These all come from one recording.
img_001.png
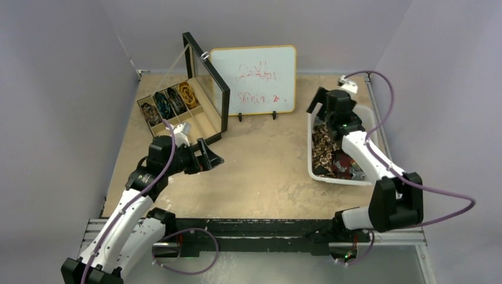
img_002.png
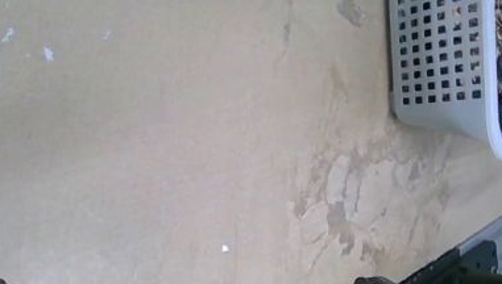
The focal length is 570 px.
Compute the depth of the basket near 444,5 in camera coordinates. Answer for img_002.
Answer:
~17.9 in
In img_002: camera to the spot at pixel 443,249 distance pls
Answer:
~23.1 in
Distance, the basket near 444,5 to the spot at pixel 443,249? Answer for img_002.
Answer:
~10.1 in
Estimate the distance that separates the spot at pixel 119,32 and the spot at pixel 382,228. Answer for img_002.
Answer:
~11.8 in
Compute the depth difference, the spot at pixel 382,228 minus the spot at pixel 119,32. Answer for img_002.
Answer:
~7.4 in
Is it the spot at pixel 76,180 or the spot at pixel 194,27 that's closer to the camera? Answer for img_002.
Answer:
the spot at pixel 76,180
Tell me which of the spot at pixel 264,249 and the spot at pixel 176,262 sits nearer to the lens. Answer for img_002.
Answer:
the spot at pixel 176,262
